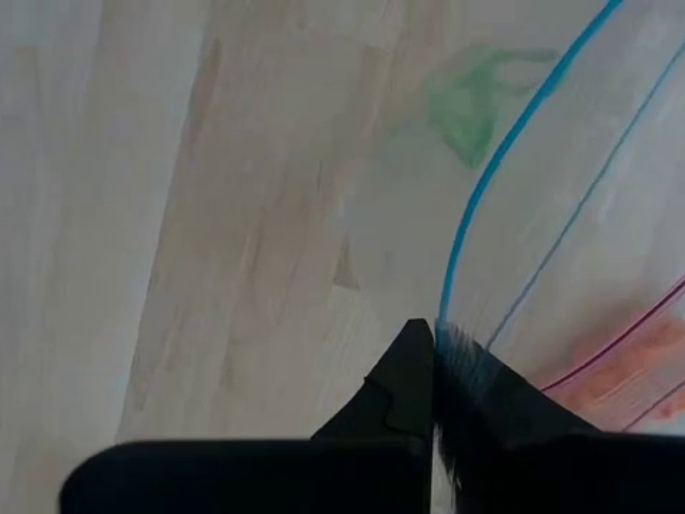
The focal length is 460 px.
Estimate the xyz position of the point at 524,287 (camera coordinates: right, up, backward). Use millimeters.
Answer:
(101, -17, -250)

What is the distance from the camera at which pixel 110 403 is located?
0.239 metres

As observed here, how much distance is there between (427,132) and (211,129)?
10.4 cm

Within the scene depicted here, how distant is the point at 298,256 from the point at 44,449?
0.515ft

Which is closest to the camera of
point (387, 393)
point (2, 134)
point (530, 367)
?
point (387, 393)

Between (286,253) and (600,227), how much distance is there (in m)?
0.173

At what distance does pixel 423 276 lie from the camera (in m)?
0.244

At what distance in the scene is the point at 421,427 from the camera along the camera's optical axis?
0.060 meters

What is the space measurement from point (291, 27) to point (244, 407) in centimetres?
19.0

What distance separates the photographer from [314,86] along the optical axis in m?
0.224

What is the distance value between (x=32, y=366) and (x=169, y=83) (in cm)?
14.9

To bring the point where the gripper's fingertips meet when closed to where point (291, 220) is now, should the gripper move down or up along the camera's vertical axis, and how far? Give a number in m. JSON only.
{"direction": "up", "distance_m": 0.037}

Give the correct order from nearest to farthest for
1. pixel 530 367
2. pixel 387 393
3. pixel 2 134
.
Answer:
1. pixel 387 393
2. pixel 2 134
3. pixel 530 367

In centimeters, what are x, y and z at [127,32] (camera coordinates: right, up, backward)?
(-9.5, 10.0, -21.3)

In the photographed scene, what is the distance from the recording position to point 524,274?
0.249 m

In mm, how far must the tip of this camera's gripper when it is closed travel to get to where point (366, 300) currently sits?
135

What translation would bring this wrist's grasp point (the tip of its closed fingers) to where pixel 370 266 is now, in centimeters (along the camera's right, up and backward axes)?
(-0.5, 1.4, -13.2)

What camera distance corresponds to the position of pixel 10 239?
22.3cm

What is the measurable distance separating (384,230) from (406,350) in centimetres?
15.7

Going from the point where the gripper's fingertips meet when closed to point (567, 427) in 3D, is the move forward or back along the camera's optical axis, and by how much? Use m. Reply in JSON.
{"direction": "back", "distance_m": 0.052}

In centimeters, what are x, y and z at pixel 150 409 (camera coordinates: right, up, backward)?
(-9.6, -7.7, -24.1)

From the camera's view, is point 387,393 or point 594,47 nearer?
point 387,393

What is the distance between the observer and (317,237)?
0.772ft

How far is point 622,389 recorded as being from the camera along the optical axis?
256mm

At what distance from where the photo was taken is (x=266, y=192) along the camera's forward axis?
23.0 cm

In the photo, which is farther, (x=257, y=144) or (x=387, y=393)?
(x=257, y=144)

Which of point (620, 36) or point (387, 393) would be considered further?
point (620, 36)
